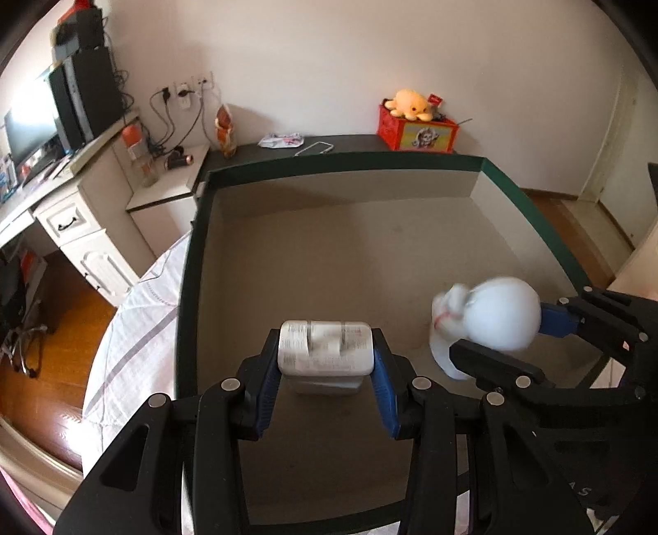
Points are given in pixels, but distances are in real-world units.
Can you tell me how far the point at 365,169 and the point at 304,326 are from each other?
0.159m

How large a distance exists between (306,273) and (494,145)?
1.693 m

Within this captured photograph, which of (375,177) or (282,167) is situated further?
(375,177)

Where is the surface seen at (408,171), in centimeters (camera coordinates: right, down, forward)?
(7.9, -9.3, 21.5)

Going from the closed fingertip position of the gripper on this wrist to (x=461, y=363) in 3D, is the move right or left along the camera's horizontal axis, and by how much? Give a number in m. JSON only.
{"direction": "right", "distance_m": 0.068}

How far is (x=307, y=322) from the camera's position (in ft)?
0.346

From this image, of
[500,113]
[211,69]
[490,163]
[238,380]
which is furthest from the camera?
[500,113]

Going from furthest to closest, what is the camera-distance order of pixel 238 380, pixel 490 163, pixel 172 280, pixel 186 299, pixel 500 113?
1. pixel 500 113
2. pixel 490 163
3. pixel 172 280
4. pixel 186 299
5. pixel 238 380

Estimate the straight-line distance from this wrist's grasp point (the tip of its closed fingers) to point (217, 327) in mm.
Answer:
71

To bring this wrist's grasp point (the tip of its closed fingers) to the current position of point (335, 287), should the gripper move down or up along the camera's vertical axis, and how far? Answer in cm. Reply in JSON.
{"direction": "up", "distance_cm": 2.3}

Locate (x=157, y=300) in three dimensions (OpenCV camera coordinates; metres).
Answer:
(-0.132, 0.023, 0.170)

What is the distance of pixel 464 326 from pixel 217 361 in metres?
0.136

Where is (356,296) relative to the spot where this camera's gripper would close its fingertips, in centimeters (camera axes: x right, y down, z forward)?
(2.3, -1.7, 4.3)

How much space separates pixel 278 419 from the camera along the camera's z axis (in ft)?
0.406

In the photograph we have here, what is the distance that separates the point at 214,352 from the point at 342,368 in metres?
0.083

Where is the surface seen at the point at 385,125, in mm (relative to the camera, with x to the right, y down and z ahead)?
(279, -648, 977)

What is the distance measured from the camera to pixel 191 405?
6.9cm

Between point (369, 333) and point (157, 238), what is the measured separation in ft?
3.451

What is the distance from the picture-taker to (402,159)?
0.205m

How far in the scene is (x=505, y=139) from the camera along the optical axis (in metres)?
1.154

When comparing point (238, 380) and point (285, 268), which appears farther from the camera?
point (285, 268)

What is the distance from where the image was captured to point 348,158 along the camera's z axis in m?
0.196

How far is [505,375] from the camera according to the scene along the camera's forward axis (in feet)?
0.262

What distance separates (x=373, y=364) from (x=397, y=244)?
13.0 cm

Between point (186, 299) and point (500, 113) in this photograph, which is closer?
point (186, 299)

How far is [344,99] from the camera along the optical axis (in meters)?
0.937

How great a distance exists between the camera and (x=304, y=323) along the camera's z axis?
0.105 m
